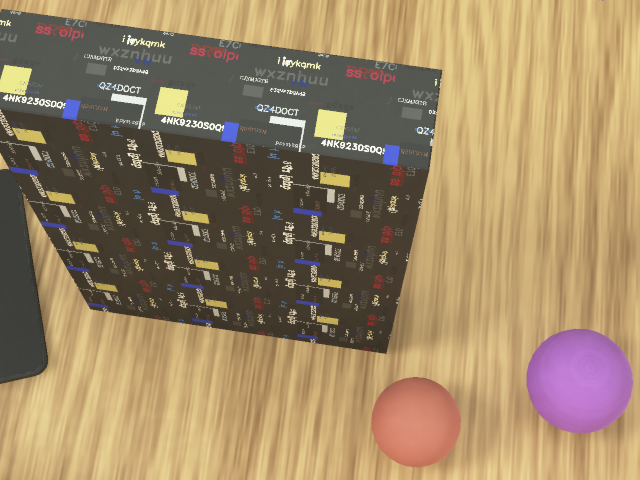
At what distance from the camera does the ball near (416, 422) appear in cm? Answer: 69.7 centimeters
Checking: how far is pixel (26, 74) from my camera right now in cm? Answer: 51.1 centimeters
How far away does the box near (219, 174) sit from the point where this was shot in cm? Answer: 53.5 centimeters
